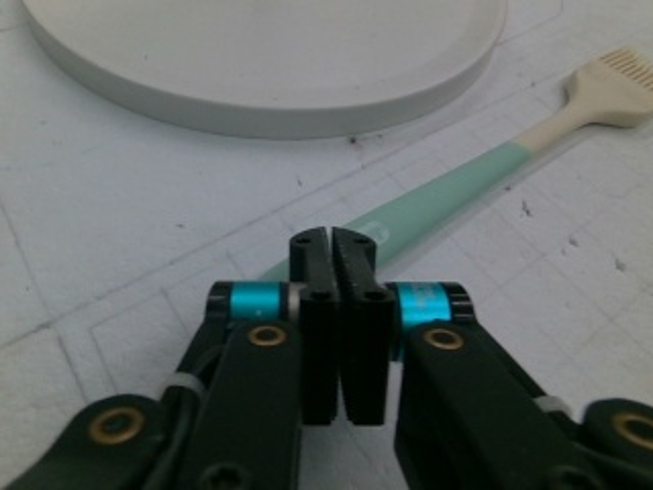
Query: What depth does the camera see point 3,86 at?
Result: about 144 mm
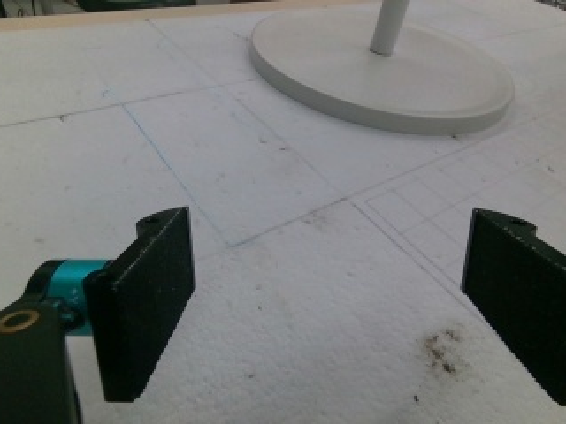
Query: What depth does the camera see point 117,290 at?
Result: about 66 mm
